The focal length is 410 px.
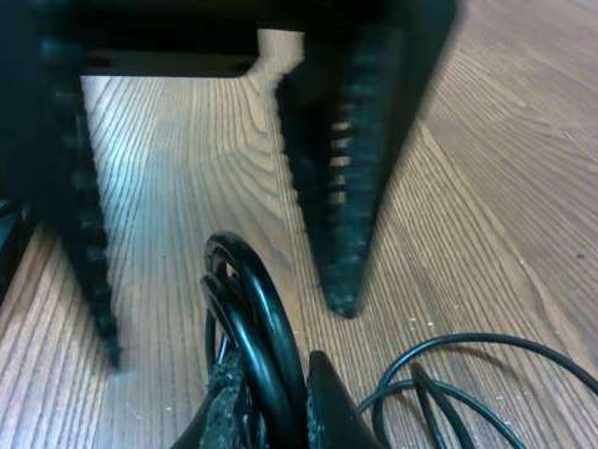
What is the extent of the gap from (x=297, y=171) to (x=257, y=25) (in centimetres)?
4.3

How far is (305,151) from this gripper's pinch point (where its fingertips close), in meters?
0.062

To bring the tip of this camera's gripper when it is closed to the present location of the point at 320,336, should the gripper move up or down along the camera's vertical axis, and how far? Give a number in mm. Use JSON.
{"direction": "down", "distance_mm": 34}

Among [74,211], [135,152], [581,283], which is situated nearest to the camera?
[74,211]

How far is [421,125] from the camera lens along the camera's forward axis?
0.419 m

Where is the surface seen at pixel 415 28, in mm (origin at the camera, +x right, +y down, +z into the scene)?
(23, -39, 81)

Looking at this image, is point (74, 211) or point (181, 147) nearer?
point (74, 211)

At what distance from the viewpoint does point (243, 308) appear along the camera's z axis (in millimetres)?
86

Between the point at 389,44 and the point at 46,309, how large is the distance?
28.4 cm

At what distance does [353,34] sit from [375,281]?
20.9 cm

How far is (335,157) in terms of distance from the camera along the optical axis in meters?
0.117

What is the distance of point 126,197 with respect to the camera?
0.352 meters

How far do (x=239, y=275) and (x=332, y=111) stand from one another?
0.172ft

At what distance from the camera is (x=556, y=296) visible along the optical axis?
265mm

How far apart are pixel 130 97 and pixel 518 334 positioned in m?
0.470

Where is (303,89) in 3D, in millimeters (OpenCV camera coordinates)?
(1, -39, 118)

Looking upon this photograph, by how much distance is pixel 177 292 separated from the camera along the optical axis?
0.909 feet

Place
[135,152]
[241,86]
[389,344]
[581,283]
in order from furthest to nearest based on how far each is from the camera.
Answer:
[241,86]
[135,152]
[581,283]
[389,344]

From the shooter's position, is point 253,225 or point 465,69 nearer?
point 253,225

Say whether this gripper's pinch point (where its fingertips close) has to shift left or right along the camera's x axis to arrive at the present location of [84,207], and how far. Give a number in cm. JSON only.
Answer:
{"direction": "left", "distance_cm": 3.5}

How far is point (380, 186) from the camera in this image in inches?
3.59

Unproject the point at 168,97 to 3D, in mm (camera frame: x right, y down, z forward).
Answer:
(-157, -152, 482)

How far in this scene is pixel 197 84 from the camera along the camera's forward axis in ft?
1.652

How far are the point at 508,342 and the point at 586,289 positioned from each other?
2.96 inches

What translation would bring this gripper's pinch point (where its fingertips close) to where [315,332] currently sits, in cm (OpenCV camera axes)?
(1.2, 3.3, 15.7)

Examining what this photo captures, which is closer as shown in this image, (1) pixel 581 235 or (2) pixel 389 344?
(2) pixel 389 344

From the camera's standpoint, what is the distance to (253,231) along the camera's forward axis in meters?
0.316
